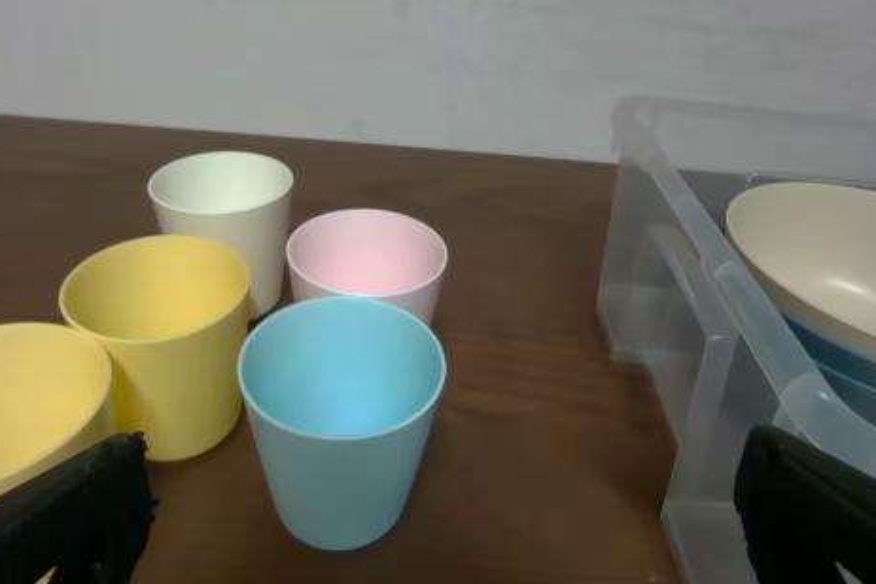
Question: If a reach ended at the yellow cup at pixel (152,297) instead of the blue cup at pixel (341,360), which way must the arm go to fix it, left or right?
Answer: Right

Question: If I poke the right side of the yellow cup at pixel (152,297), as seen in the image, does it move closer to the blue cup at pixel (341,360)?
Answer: No

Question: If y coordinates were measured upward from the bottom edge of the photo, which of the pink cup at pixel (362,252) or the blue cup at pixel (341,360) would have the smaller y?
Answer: The blue cup

